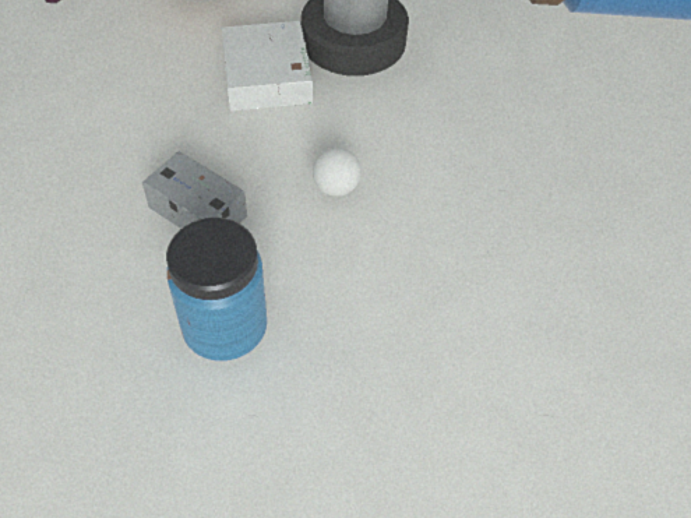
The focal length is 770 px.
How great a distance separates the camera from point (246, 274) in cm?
47.9

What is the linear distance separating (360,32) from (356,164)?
159 millimetres

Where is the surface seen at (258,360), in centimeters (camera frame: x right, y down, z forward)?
(-6.2, 7.3, 54.9)

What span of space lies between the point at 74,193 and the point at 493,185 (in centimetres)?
35.1

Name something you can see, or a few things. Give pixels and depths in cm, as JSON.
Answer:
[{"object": "jar", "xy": [217, 288], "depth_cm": 47.1}, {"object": "box", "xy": [191, 193], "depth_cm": 59.3}]

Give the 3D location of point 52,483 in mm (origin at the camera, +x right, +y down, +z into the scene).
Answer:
(-189, 145, 492)

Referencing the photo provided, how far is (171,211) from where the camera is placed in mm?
602

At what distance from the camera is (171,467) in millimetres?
502

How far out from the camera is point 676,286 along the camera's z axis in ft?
1.966

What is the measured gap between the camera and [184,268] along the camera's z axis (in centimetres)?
47.7

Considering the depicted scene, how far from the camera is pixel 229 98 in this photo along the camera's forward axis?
679mm

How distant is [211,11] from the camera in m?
0.775

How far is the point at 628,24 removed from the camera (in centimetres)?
78.3
